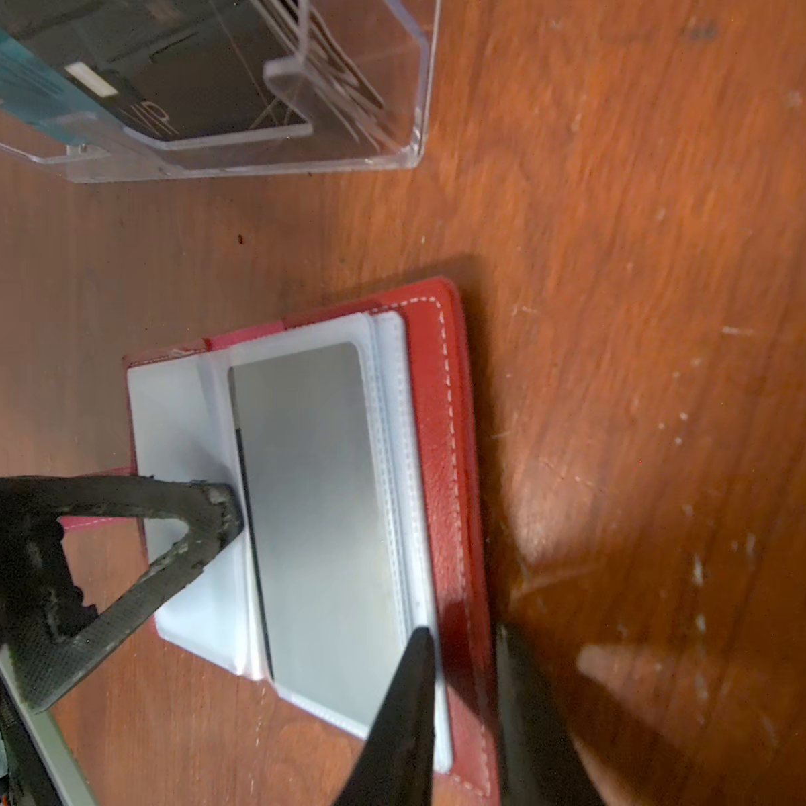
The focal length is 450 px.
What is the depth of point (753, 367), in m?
0.069
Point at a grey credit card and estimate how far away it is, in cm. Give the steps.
Position in the image: (328, 602)
Endpoints: (291, 354), (346, 716)
Size in pixels = √((346 - 291)² + (716 - 354)²) = 366 px
Physical size ≈ 8.5 cm
Depth = focal length · physical size / size in pixels = 450 · 8.5 / 366 = 10.5 cm
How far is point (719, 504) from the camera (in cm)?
7.3
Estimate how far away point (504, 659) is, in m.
0.083
